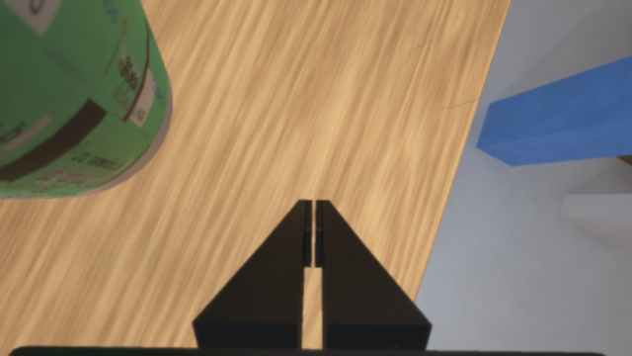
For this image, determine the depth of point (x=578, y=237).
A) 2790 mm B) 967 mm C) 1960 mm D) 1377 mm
D)
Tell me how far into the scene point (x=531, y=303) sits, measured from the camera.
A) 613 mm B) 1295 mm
B)
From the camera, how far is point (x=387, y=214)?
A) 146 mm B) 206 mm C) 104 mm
A)
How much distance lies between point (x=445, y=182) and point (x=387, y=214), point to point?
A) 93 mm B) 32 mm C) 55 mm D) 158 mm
B)
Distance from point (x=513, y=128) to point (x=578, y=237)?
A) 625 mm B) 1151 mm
A)
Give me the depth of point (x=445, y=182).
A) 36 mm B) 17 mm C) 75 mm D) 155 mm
D)
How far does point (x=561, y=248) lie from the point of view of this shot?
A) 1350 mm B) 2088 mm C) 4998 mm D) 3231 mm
A)
